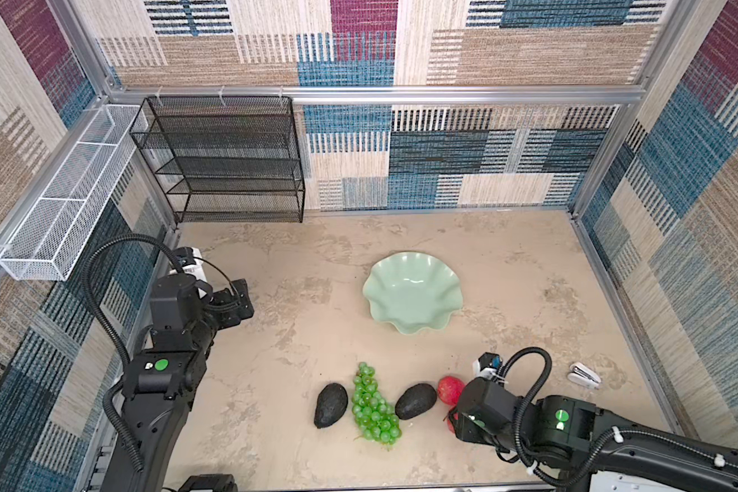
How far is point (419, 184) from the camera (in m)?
1.215
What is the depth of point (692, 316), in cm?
85.5
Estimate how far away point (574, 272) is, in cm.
110.2
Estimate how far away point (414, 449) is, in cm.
82.8
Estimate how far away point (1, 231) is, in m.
0.666
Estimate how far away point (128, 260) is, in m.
1.053
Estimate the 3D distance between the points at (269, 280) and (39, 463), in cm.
56.6
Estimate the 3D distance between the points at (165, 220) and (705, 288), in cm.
131.3
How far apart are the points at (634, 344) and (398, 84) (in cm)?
83.0
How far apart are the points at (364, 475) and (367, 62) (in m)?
0.848
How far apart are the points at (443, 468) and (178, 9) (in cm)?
102.4
